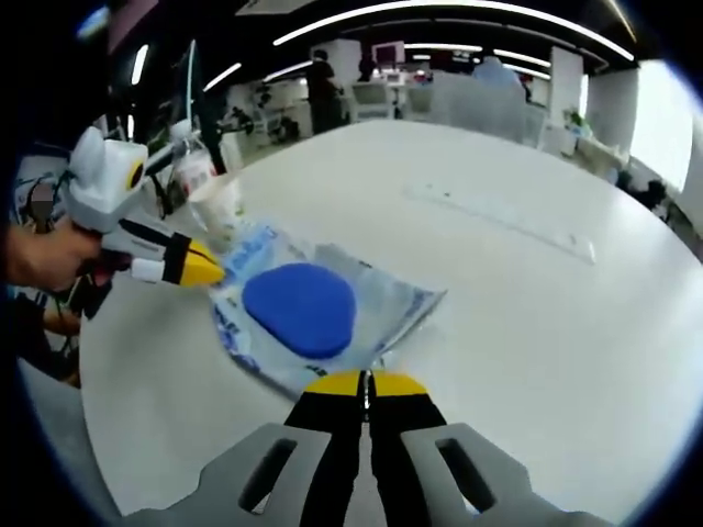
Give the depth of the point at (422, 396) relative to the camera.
About 7.9 cm
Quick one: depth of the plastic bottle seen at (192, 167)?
About 23.1 cm
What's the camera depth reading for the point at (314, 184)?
About 36.7 cm
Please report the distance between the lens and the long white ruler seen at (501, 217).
About 25.9 cm
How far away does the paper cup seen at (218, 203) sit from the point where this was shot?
About 21.4 cm
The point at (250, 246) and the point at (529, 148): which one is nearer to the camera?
The point at (250, 246)
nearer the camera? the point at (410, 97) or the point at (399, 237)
The point at (399, 237)
